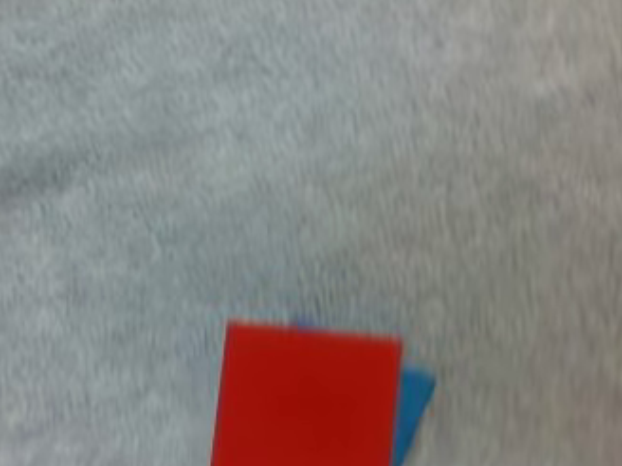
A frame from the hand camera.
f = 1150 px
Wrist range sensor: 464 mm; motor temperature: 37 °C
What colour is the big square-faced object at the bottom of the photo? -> It is red.
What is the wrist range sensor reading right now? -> 464 mm
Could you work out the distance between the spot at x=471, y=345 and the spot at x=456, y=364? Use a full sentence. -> distance from the spot at x=471, y=345 to the spot at x=456, y=364 is roughly 0.7 centimetres
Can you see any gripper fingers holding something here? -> No gripper fingers in view
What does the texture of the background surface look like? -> It looks soft and fuzzy, like short-pile fabric or carpet.
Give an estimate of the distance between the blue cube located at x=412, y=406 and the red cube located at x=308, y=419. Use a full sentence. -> From the blue cube located at x=412, y=406 to the red cube located at x=308, y=419 it is 6.7 centimetres.
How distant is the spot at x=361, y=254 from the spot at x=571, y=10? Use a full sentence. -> As the crow flies, the spot at x=571, y=10 to the spot at x=361, y=254 is 9.6 centimetres.
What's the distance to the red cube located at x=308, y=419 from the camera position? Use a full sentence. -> The z-distance from the camera to the red cube located at x=308, y=419 is 25.1 centimetres.
